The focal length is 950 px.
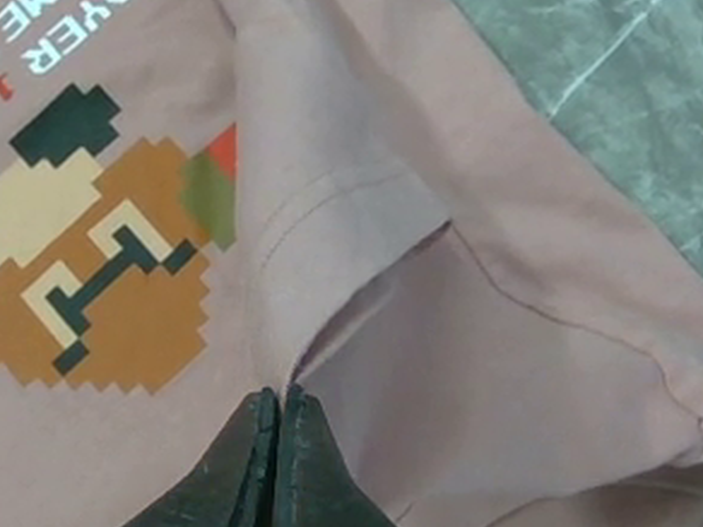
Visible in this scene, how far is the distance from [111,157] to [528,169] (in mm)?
156

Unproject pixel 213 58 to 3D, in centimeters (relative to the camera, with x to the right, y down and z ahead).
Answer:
(-5.3, -7.8, 36.4)

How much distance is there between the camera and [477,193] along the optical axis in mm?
342

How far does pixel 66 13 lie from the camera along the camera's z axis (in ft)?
1.225

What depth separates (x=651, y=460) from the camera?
11.58 inches

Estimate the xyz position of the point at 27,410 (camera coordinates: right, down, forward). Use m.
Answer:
(-0.119, 0.054, 0.342)

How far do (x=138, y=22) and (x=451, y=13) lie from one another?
121mm

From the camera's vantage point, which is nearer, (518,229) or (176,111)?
(518,229)

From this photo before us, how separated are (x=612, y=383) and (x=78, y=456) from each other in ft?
0.620

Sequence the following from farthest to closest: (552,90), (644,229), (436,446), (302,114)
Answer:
(552,90)
(644,229)
(436,446)
(302,114)

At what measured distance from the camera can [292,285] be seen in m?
0.204

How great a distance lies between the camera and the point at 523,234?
1.107 ft

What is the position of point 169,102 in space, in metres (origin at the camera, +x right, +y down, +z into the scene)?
(-0.070, -0.062, 0.363)

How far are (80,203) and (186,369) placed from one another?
7.6 centimetres

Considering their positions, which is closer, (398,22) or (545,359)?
(545,359)

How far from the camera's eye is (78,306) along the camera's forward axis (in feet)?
1.146

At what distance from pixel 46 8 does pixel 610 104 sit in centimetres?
22.1

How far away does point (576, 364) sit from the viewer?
0.317 m

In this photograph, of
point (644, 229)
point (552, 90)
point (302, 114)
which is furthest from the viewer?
point (552, 90)

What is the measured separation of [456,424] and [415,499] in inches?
1.09

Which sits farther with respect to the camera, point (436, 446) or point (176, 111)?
point (176, 111)

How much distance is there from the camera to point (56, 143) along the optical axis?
36.3 cm

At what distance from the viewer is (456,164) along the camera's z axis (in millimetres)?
344
